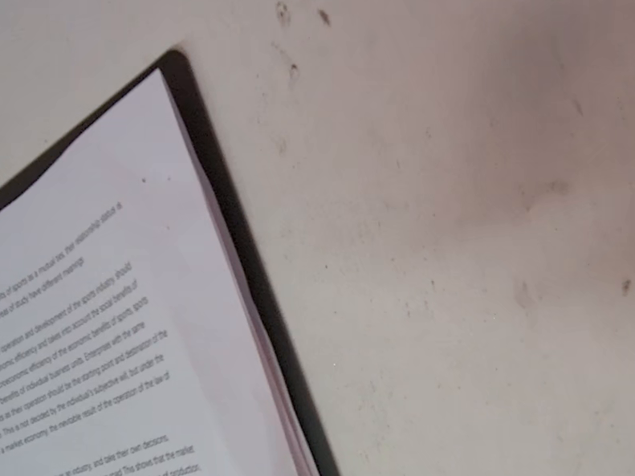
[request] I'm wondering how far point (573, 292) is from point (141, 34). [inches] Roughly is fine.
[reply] Estimated: 7 in.
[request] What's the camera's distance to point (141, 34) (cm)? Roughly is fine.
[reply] Point (141, 34) sits about 21 cm away.
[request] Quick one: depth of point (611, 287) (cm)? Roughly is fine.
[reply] I'd say 13 cm.
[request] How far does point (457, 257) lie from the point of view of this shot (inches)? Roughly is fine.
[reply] I'd estimate 6 in.
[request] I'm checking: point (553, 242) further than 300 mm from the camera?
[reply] no
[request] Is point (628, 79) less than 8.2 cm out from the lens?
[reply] no
